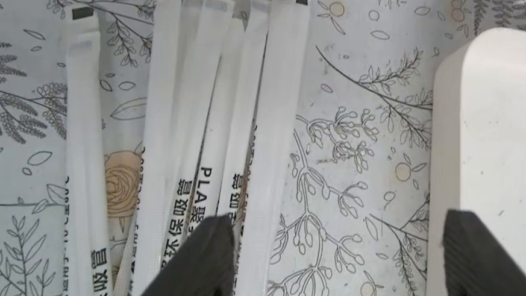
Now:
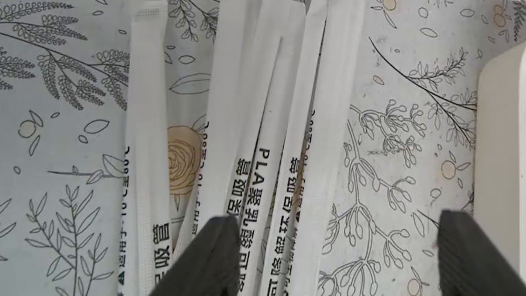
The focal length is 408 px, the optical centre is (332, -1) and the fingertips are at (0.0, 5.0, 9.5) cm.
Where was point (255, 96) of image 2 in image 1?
[194, 117]
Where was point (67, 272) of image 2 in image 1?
out of view
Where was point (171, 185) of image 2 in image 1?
[111, 211]
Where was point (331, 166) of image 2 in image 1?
[275, 179]
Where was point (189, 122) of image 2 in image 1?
[131, 146]
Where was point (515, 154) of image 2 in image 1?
[457, 157]
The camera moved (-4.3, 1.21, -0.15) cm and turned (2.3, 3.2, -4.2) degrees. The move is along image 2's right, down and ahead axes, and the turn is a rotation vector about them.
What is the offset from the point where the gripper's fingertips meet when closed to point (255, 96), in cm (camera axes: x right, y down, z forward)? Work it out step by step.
Match in image 1: (194, 117)
Lens distortion: small
With the camera's turn undone = (194, 117) rotated by (-2.3, -3.2, 4.2) degrees = (157, 126)
Shift in x = 157 − 255 = -98 px
Pixels from centre = 157 − 332 = -175 px
Depth = (focal length × move right − pixels from centre × move ahead) ÷ shift = (408 × (-4.3) − (-175) × (-0.15)) ÷ (-98) = (-1754.4 − 26.25) ÷ (-98) = -1780.65 ÷ (-98) = 18.2 cm
Right of the camera ≈ -3.4 cm
Down from the camera ≈ 4.0 cm
Offset = (right, down, depth) − fingertips = (-3.4, 4.0, 18.2) − (0.0, 5.0, 9.5) = (-3.4, -1.0, 8.7) cm
Would the fingertips close on that exact spot? no
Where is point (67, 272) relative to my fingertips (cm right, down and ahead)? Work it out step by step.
Match in image 1: out of view, so can't triangulate
Depth ≈ 15.0 cm
Right of the camera ≈ -9.8 cm
Down from the camera ≈ 9.4 cm
Offset = (right, down, depth) − fingertips = (-9.8, 9.4, 15.0) − (0.0, 5.0, 9.5) = (-9.8, 4.4, 5.5) cm
Would the fingertips close on that exact spot? no
